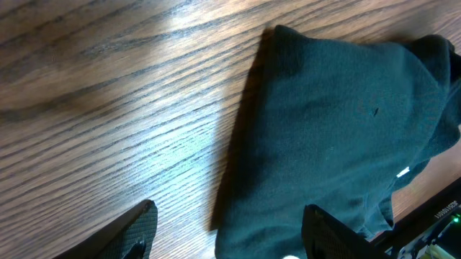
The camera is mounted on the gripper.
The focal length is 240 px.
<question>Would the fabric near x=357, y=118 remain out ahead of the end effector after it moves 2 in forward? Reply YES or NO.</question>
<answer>YES</answer>
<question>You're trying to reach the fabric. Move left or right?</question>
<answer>Right</answer>
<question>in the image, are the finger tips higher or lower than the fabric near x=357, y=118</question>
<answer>Lower</answer>
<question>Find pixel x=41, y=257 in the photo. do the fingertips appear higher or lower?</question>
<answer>Higher</answer>
